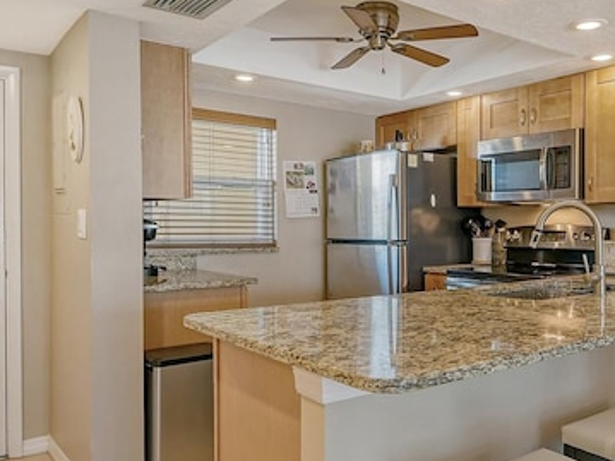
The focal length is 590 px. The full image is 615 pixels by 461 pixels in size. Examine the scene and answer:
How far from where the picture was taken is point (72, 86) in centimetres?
294

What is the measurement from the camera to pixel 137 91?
280cm

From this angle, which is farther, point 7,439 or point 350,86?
point 350,86

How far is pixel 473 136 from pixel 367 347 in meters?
3.26

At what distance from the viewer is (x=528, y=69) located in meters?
3.53

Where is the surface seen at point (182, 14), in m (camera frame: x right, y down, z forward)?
(-0.54, -0.95, 2.68)

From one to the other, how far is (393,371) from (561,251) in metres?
3.26

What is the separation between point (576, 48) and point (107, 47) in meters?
2.28

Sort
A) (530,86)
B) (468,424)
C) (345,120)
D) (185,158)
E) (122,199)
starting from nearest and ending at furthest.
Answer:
(468,424), (122,199), (185,158), (530,86), (345,120)

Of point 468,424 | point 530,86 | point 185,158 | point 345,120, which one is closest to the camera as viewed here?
point 468,424

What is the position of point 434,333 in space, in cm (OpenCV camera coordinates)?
(34, 27, 155)

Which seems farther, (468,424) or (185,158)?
(185,158)

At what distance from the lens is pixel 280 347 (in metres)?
1.38

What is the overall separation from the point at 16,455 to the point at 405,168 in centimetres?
292

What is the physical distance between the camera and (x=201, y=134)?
14.6 feet

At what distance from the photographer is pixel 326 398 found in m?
1.31

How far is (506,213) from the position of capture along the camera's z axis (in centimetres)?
450

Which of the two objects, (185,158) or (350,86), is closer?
(185,158)

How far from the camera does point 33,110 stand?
11.1 ft

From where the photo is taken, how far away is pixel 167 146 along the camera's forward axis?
3.16 metres

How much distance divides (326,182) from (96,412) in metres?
2.76

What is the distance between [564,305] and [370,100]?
287cm

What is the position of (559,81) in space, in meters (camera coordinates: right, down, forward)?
(1.64, -0.97, 3.69)
